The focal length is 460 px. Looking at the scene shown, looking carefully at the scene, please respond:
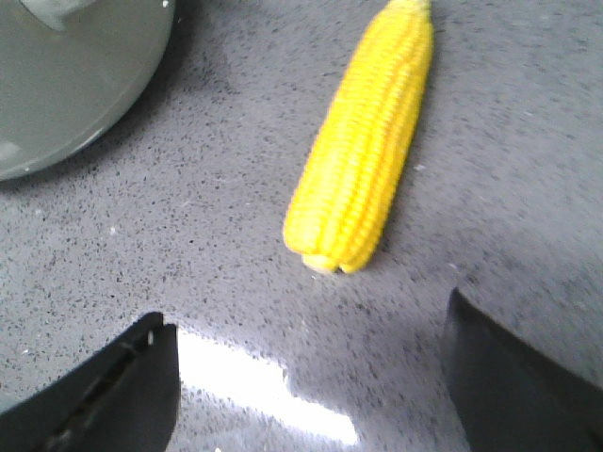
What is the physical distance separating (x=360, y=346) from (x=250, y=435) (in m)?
0.078

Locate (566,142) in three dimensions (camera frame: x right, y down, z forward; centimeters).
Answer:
(15.6, -4.2, 27.3)

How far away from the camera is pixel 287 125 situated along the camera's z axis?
303 mm

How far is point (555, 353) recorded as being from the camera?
244 millimetres

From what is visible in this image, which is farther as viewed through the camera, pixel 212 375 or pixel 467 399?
pixel 212 375

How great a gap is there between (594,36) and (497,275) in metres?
0.164

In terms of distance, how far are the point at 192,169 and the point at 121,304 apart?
0.096 meters

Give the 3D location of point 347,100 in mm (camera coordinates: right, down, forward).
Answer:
(27, -63, 254)

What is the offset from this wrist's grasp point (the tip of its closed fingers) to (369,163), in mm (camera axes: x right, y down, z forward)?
(34, -59, 125)

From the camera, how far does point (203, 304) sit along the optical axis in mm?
280

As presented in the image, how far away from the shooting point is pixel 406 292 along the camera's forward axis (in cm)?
26.4

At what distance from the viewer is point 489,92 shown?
11.35 inches

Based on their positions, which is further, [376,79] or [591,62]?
[591,62]

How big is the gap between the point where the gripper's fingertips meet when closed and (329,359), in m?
0.153

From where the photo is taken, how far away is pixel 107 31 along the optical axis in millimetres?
251

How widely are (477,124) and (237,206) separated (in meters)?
0.156

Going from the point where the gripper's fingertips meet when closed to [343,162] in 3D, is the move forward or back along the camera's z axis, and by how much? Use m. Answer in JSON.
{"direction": "forward", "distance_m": 0.125}

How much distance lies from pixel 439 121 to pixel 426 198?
0.051 metres

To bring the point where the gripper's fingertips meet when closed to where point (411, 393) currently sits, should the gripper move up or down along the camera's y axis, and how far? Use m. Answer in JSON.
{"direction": "down", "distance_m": 0.063}

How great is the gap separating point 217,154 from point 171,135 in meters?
0.036

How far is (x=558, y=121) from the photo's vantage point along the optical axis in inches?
10.90

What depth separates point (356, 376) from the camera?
256 millimetres

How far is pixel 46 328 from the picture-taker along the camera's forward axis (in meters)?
0.291

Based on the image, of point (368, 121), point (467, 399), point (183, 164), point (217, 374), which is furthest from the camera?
point (183, 164)

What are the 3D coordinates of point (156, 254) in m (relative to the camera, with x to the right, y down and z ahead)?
(-0.089, 0.025, 0.293)

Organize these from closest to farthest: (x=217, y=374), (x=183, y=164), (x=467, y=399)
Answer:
(x=467, y=399), (x=217, y=374), (x=183, y=164)

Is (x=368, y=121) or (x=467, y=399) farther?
(x=368, y=121)
